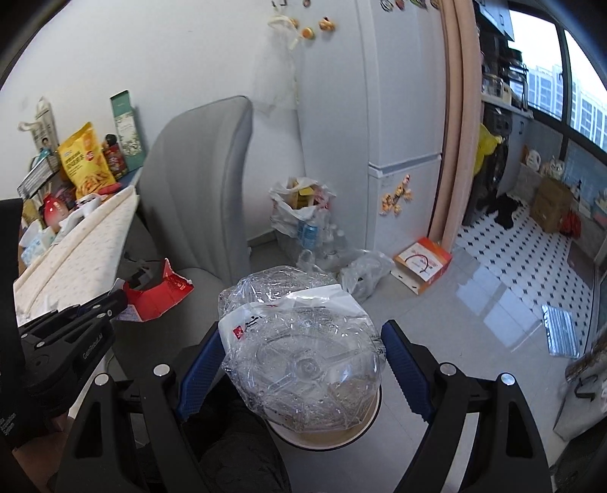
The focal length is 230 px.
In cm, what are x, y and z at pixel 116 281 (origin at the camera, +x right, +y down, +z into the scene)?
(-17.3, 2.0, 16.5)

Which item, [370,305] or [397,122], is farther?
[370,305]

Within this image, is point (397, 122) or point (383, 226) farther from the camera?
point (383, 226)

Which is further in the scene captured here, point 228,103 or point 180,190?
point 180,190

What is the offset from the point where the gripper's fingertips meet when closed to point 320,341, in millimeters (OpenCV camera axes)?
(6, 1, -27)

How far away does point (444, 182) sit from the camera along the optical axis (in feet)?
3.02

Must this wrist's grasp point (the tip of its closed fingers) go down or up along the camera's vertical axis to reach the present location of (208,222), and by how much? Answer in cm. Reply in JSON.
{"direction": "up", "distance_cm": 13.0}

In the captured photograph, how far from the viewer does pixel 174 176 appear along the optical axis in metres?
0.53

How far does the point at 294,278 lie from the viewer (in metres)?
0.13

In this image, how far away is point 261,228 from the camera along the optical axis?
1.35 m

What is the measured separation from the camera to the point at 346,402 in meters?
0.09

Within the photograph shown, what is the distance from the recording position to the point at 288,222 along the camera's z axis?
1.04 meters

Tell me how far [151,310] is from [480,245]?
165.1cm

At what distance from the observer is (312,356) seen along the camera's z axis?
0.10 metres

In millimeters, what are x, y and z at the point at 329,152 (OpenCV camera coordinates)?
(113, -458, 915)

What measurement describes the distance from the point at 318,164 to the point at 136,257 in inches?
41.58

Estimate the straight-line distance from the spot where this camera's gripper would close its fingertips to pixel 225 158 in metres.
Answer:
0.31

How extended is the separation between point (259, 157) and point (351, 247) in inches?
25.21

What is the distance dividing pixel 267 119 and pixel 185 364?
1.14 meters

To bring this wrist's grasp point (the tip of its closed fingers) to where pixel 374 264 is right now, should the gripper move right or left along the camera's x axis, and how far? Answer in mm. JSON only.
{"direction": "right", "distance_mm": 268}

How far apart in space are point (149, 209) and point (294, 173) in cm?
80.6

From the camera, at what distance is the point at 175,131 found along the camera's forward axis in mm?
494

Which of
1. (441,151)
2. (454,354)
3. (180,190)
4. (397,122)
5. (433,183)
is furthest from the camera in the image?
(433,183)

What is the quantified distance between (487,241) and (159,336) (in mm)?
1805

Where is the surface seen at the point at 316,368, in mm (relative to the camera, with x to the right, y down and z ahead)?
(6, 47, 94)

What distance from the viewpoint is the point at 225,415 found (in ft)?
1.81

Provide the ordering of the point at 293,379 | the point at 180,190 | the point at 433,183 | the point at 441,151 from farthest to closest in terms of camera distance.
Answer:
the point at 433,183 > the point at 441,151 > the point at 180,190 > the point at 293,379
